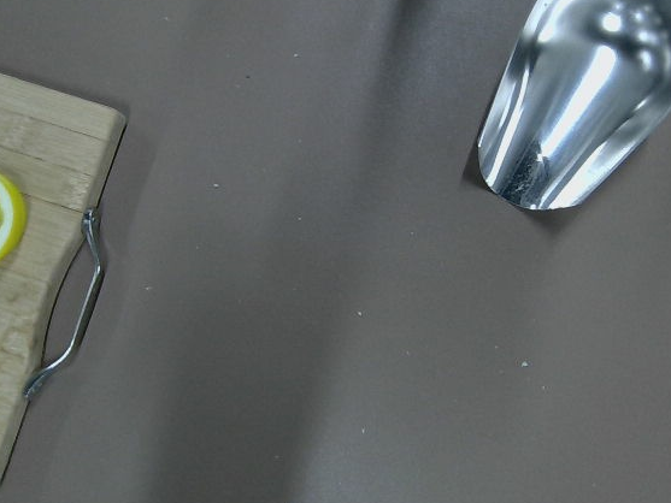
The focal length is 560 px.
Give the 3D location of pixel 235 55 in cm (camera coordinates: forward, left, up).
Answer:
(35.3, 6.4, 12.5)

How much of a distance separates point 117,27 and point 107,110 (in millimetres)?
62

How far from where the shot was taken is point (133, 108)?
0.35 m

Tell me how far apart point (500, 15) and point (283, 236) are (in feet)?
0.65

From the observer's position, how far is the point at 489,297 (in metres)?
0.34

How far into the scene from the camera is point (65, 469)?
339 mm

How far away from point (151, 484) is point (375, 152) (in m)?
0.24

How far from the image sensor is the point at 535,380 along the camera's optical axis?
33.8cm

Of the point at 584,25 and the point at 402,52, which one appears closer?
the point at 584,25

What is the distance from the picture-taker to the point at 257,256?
0.34 meters

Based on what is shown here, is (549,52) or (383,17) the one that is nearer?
(549,52)

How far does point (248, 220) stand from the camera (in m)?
0.35

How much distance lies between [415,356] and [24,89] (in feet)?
0.94

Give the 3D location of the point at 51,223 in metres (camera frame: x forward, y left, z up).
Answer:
(0.331, 0.168, 0.017)

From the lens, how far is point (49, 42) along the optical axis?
0.36 metres

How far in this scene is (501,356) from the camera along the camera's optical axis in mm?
339

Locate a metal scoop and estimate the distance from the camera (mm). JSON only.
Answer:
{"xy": [588, 81], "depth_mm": 319}
